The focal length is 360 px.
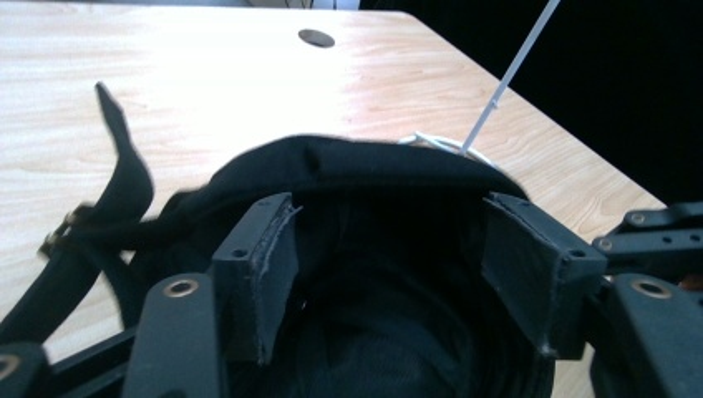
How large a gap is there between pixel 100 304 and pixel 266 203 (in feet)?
0.483

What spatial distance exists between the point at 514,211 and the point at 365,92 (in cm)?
33.7

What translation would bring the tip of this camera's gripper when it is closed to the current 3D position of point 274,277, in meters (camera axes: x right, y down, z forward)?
(-0.028, 0.012, -0.030)

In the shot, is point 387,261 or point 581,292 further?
point 387,261

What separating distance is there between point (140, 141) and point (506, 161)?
0.348 meters

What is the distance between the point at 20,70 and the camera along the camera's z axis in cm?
28.2

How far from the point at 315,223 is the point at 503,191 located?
71 millimetres

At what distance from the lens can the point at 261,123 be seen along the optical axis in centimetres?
31.9

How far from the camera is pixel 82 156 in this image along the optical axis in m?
0.243

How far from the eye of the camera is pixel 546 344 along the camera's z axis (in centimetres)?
7.7

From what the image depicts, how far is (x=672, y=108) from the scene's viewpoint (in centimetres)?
69.6

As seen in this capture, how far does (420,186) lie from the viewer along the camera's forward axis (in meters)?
0.119

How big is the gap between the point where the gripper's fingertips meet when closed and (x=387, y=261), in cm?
6.5

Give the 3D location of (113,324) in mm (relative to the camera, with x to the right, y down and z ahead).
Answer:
(-119, 64, 180)

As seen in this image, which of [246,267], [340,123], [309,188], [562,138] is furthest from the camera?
[562,138]

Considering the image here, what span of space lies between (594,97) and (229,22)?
0.755m

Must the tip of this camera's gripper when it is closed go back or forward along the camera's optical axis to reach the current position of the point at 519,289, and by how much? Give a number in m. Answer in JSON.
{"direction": "back", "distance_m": 0.026}

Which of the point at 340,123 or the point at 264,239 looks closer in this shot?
the point at 264,239

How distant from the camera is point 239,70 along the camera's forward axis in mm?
367

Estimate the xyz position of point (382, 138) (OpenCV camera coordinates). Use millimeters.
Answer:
(32, -59, 354)

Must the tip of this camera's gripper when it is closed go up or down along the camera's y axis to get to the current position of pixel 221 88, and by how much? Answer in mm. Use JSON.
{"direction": "up", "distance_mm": 110}

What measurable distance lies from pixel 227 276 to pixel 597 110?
925 mm

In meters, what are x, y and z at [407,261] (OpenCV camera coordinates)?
(0.027, 0.030, 0.171)

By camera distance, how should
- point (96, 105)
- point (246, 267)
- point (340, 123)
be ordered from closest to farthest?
point (246, 267) < point (96, 105) < point (340, 123)

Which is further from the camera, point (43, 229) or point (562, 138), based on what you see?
point (562, 138)

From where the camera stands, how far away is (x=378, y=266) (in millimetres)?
173

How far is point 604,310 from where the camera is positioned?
0.066 metres
